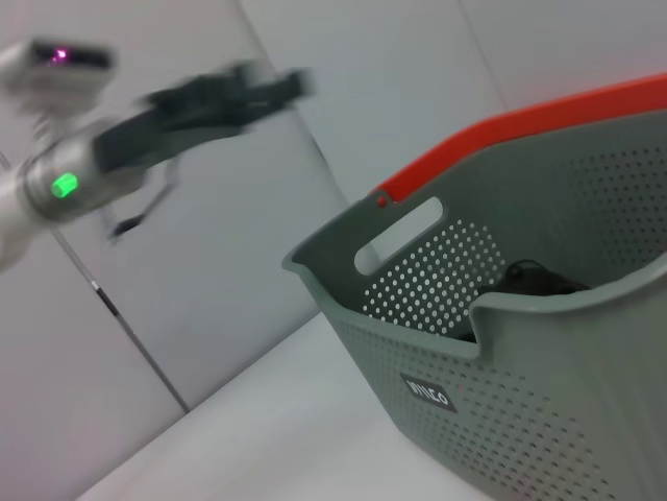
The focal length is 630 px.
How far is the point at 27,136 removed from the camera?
800mm

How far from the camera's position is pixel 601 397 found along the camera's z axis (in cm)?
28.1

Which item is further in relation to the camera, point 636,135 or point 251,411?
point 251,411

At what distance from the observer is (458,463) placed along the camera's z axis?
46.5 cm

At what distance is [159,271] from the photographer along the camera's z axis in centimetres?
88.3

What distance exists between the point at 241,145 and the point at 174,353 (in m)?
0.312

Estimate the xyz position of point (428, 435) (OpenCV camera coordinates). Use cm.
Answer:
(6.8, 14.0, 48.6)

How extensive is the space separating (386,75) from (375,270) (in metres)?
0.259

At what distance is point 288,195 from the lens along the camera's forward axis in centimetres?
95.1

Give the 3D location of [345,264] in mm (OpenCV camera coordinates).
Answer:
(5, 11, 582)

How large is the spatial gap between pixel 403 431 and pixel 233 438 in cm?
27.6

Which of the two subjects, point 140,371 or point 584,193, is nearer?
point 584,193

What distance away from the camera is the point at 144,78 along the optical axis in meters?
0.852

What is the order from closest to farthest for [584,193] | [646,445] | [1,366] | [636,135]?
[646,445]
[636,135]
[584,193]
[1,366]

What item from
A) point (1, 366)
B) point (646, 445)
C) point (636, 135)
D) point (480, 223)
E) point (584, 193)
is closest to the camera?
point (646, 445)

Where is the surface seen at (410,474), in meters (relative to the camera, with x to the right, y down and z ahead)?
(0.059, 0.185, 0.531)

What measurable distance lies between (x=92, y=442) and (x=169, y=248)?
0.281m

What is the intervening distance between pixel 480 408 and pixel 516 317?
11.2 cm

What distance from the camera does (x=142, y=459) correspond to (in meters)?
0.841

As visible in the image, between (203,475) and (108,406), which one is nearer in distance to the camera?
(203,475)

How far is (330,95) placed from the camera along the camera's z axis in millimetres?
849

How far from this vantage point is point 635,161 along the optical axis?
0.497 metres

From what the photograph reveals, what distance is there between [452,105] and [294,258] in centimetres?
26.2
